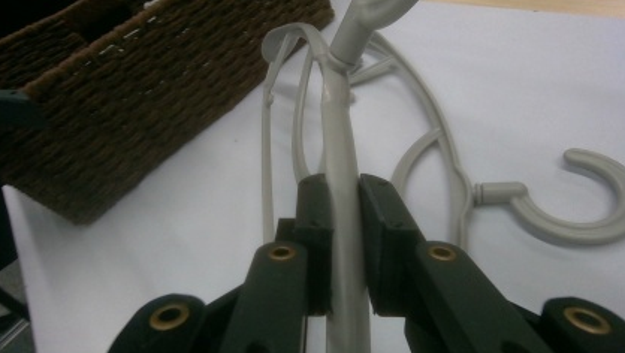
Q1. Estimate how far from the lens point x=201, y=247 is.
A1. Estimated at 254 millimetres.

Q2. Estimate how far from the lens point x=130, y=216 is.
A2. Estimated at 302 millimetres.

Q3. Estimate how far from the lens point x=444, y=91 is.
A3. Estimated at 273 millimetres.

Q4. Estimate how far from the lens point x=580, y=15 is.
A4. Estimated at 278 millimetres.

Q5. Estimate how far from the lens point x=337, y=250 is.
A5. Estimated at 88 millimetres.

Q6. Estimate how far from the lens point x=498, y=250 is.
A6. Estimated at 185 millimetres.

